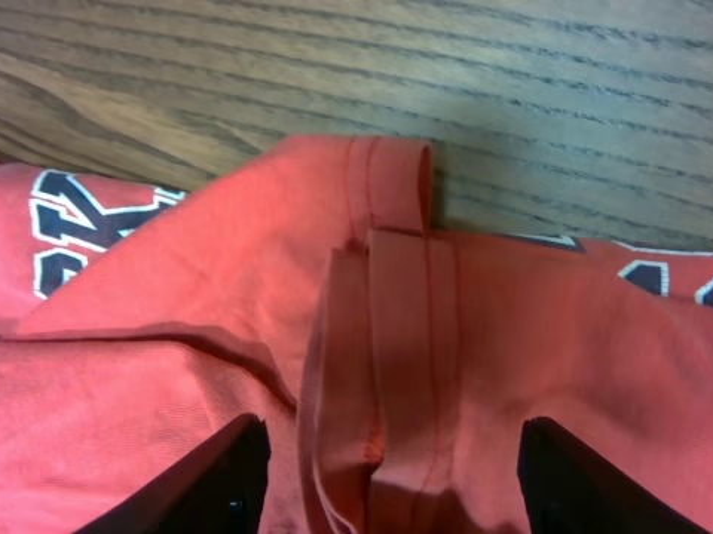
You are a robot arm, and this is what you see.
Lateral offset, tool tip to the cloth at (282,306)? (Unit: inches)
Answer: 1.2 in left.
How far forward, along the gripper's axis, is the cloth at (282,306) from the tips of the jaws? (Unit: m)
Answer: About 0.041 m.
